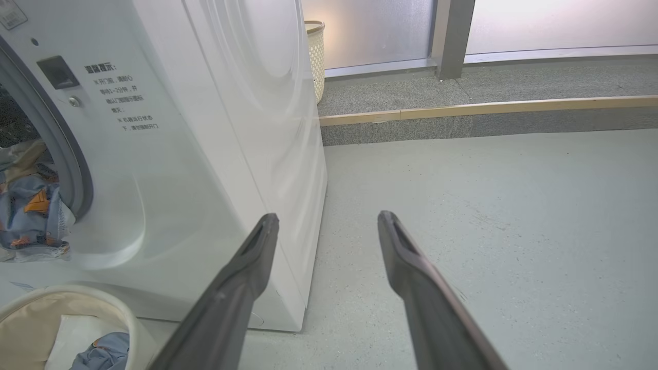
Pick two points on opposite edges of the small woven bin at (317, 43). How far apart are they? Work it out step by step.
Real size ≈ 20.7 cm
Edges: (314, 20), (323, 86)
Size in pixels = √((323 − 314)² + (86 − 20)²) = 67 px
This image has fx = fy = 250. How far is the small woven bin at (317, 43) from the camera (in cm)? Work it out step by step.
Depth = focal length × real size / size in pixels = 250 × 20.7 / 67 = 77.2 cm
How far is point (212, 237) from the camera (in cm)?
26.3
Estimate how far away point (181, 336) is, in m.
0.057
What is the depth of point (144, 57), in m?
0.148
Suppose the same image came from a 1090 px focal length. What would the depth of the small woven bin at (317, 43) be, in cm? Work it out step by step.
Depth = focal length × real size / size in pixels = 1090 × 20.7 / 67 = 336.8 cm
